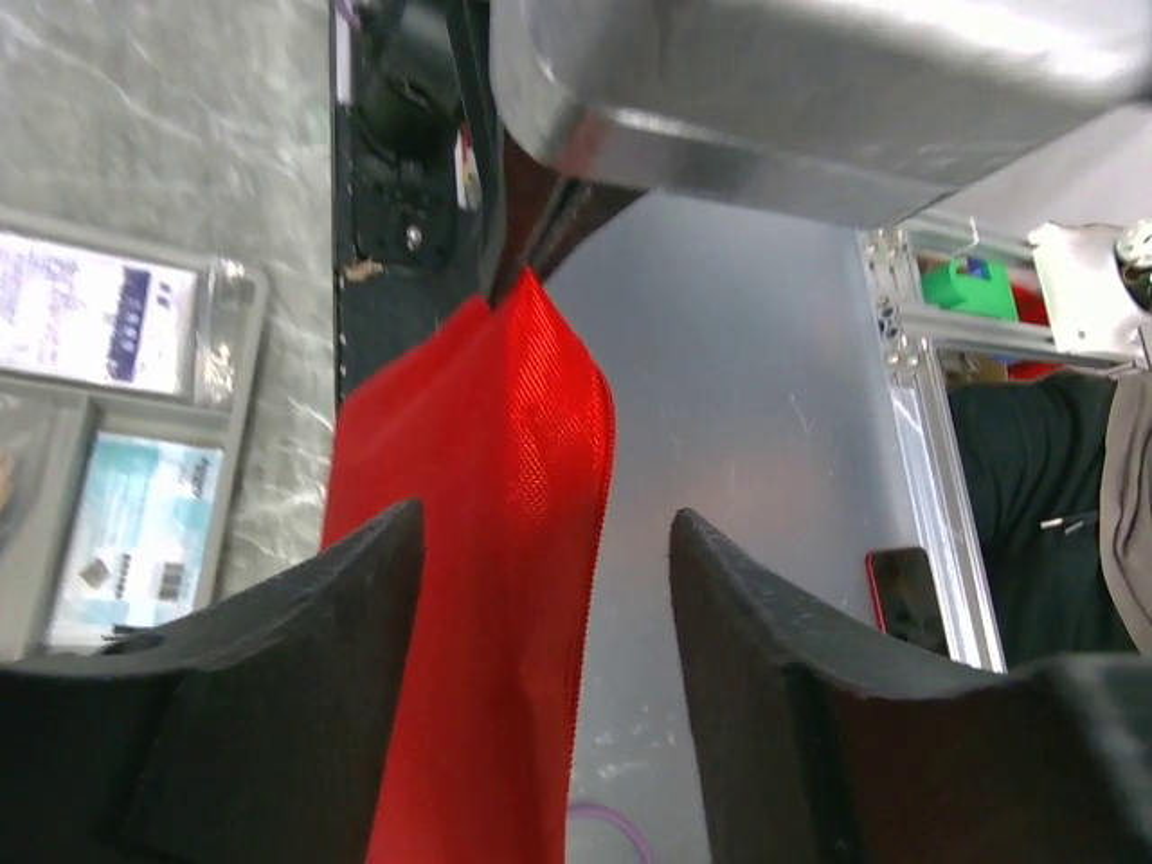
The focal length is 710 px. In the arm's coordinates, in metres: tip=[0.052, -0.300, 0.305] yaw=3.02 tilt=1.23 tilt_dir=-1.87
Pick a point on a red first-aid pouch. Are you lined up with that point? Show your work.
Red first-aid pouch: at (486, 423)
Going straight down, the gripper lands at: (538, 523)
Offset right in the image ≈ -0.010 m
Offset up in the image ≈ 0.024 m
Image right, in the arm's axes = (cos(yaw), sin(yaw)) = (cos(3.02), sin(3.02)) = (-0.993, 0.121)
Image up, in the arm's axes = (-sin(yaw), cos(yaw)) = (-0.121, -0.993)
Move = offset right × image right + offset up × image up = -0.010 × (-0.993, 0.121) + 0.024 × (-0.121, -0.993) = (0.007, -0.025) m
Target = tip + move = (0.052, -0.300) + (0.007, -0.025) = (0.059, -0.325) m
Distance to move = √(0.007² + (-0.025)²) = 0.026 m
Lined up (within 0.02 m)? 0.026 ≥ 0.02, so no
